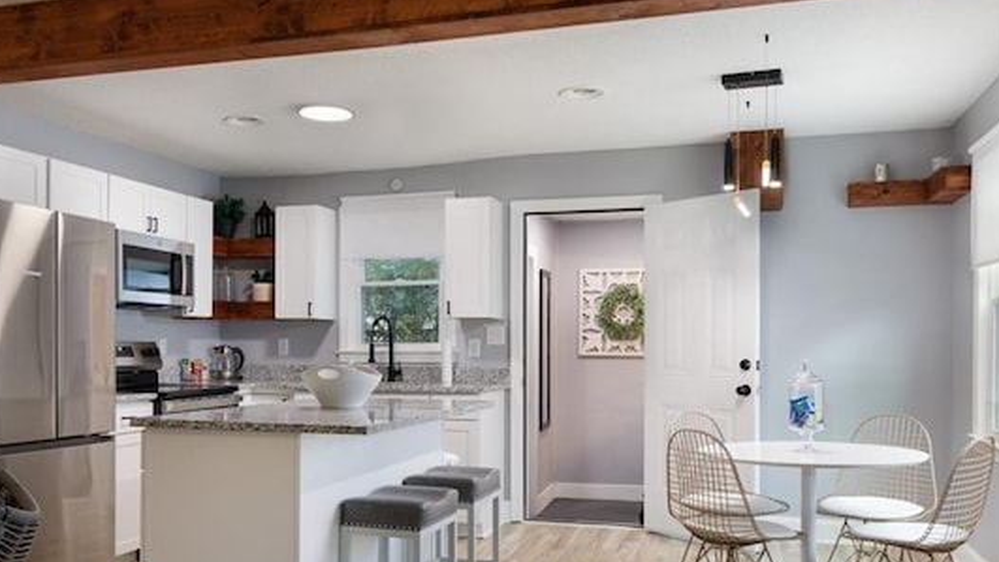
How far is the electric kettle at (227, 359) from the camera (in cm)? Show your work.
Opposite edges: (209, 361), (245, 361)
True size ~ 26.9 cm
Size in the image = 245 - 209 = 36 px
Focal length ~ 910 px
Distance from the camera = focal length * true size / size in the image = 910 * 26.9 / 36 = 680.0 cm
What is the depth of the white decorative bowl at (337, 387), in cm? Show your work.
Opposite edges: (303, 378), (381, 381)
True size ~ 31.3 cm
Size in the image = sqrt((381 - 303)**2 + (381 - 378)**2) = 78 px
Distance from the camera = focal length * true size / size in the image = 910 * 31.3 / 78 = 365.2 cm
